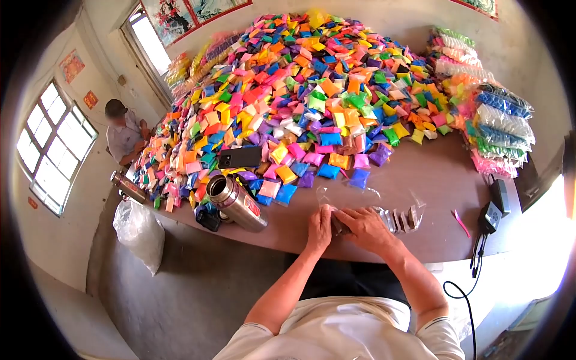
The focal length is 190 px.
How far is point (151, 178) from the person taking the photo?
783 millimetres

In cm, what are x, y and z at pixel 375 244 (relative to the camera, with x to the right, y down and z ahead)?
(18.3, 13.7, 33.9)

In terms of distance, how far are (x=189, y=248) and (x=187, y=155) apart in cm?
96.1

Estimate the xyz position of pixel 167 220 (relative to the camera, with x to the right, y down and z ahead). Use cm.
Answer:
(-119.7, 39.7, 151.4)

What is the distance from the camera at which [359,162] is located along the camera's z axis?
552mm

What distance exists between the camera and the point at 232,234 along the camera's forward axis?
1.768ft

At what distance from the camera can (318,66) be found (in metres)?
0.686

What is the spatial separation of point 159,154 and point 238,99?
0.531 meters

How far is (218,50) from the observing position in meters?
0.951

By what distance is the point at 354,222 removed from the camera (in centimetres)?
37.7

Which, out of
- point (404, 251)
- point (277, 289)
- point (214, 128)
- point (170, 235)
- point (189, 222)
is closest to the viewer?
point (404, 251)

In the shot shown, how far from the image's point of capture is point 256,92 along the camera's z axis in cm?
73.0

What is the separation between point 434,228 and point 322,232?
341mm

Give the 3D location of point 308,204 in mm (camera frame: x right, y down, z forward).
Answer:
(60, 71, 535)

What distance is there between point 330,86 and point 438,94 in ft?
1.695

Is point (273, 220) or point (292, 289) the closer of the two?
point (292, 289)

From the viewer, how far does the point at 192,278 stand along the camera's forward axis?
1152 millimetres

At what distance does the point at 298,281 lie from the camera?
386mm

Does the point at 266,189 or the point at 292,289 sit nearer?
the point at 292,289

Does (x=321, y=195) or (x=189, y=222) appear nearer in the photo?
(x=321, y=195)

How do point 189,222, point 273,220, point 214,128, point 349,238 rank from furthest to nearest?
point 214,128, point 189,222, point 273,220, point 349,238

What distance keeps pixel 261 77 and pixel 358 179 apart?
59.9 cm

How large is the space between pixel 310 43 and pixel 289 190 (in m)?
0.697
